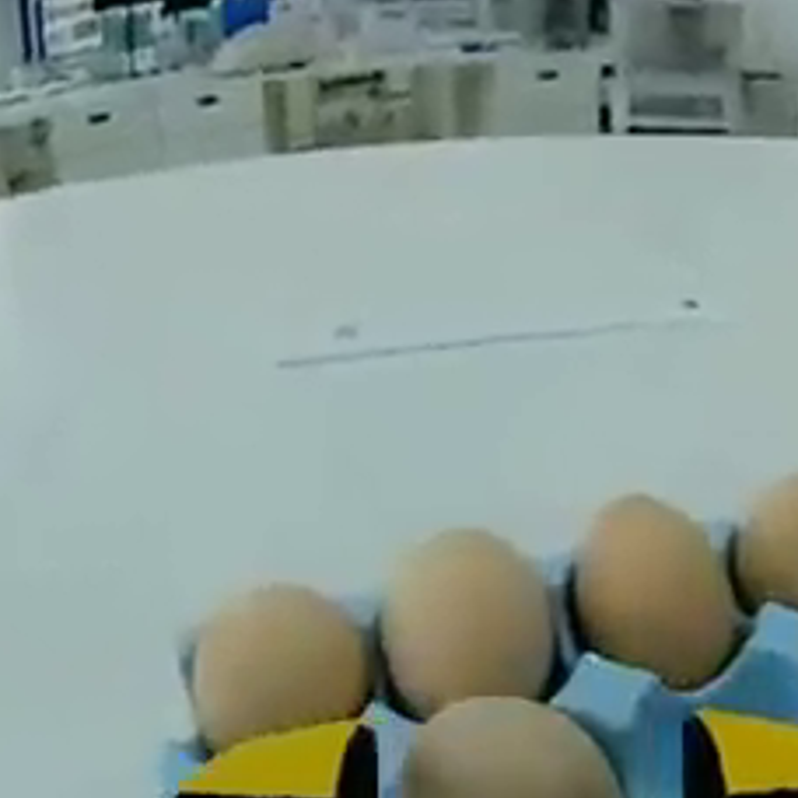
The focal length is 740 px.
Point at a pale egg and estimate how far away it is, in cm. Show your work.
Location: (467, 624)
Endpoints: (383, 634), (552, 601)
Size in the image = √((552 - 383)² + (634 - 601)²) = 172 px
Physical size ≈ 3.9 cm
Distance = focal length · physical size / size in the image = 740 · 3.9 / 172 = 16.8 cm
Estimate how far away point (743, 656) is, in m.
0.16
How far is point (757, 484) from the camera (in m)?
0.28
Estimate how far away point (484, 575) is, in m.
0.16
